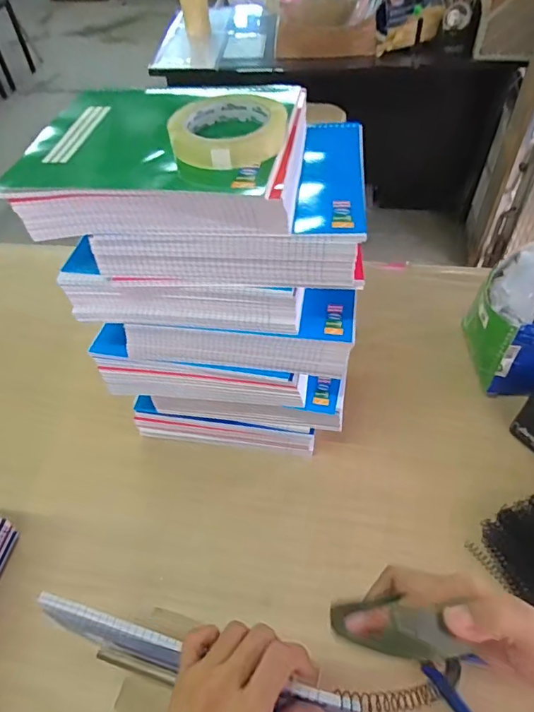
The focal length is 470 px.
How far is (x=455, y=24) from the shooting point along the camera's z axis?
186.4 cm

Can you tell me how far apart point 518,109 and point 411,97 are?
19.36 inches

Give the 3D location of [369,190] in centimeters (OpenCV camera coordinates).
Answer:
(56.2, -90.5, 259.4)

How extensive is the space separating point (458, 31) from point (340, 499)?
6.689ft

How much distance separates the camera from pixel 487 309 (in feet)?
2.17

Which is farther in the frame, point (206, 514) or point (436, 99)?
point (436, 99)

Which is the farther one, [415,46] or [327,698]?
[415,46]

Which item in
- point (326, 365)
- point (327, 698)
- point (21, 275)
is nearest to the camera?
point (327, 698)

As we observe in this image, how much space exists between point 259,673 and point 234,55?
92.45 inches

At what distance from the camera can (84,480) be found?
681 millimetres

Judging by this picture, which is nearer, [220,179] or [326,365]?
[220,179]

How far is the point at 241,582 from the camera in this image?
0.57 m

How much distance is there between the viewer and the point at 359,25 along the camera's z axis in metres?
1.89

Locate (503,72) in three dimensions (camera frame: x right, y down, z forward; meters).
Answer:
(0.997, -1.197, 2.004)

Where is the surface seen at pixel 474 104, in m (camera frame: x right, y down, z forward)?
(0.935, -1.136, 2.142)

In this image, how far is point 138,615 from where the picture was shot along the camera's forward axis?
0.54 metres

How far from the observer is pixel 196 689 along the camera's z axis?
0.31 m

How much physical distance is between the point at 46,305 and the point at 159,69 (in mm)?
1538

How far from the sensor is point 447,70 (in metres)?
1.98

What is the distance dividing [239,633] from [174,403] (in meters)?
0.35

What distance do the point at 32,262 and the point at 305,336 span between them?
2.225ft

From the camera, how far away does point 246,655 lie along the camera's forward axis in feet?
1.03

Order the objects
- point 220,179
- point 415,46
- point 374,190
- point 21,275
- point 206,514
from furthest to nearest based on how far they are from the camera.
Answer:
point 374,190 → point 415,46 → point 21,275 → point 206,514 → point 220,179
